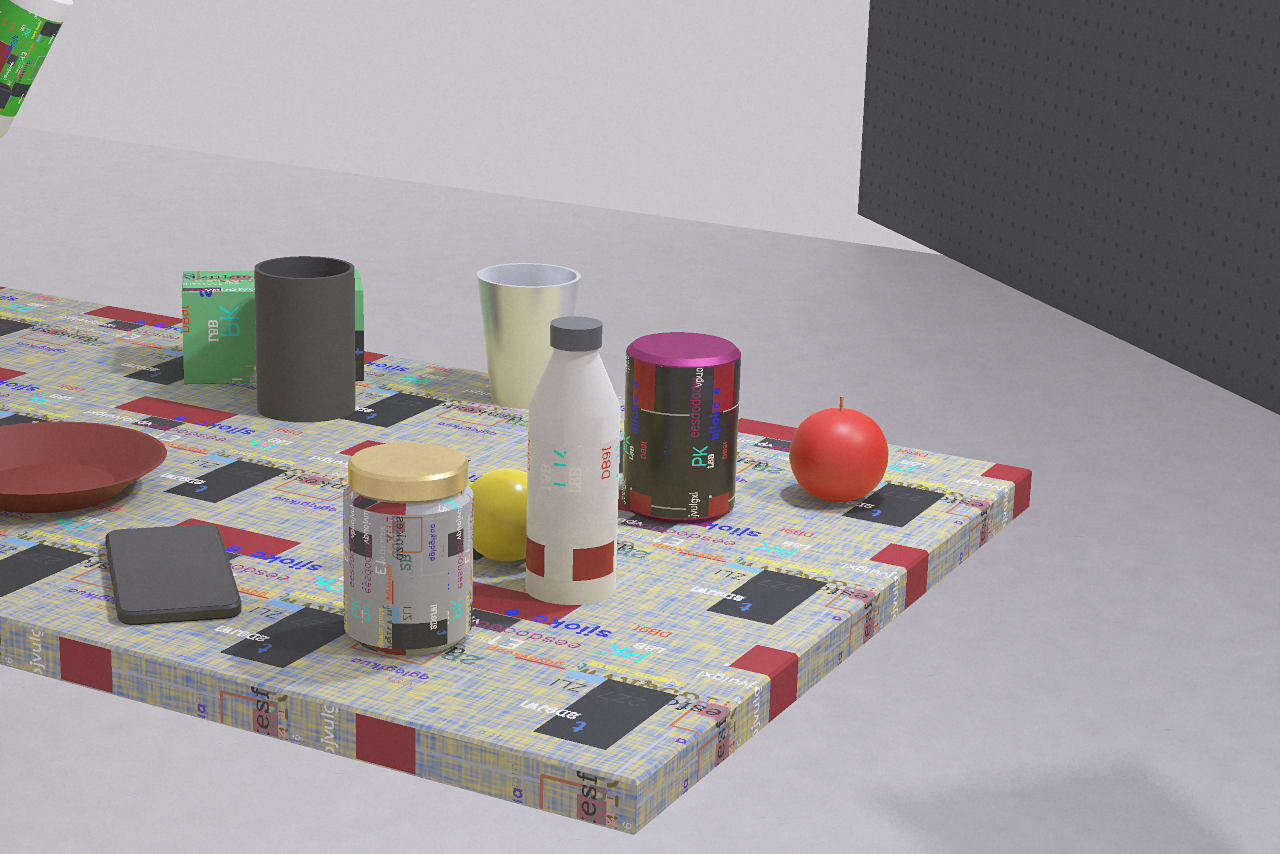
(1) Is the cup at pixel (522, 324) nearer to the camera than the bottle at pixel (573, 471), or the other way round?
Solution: The bottle.
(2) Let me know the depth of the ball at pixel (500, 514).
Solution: Approximately 1.42 m.
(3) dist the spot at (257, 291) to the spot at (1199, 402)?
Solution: Approximately 3.47 m.
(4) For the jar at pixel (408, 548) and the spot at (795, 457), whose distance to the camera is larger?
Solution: The spot at (795, 457).
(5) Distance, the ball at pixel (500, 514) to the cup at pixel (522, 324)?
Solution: Approximately 0.34 m.
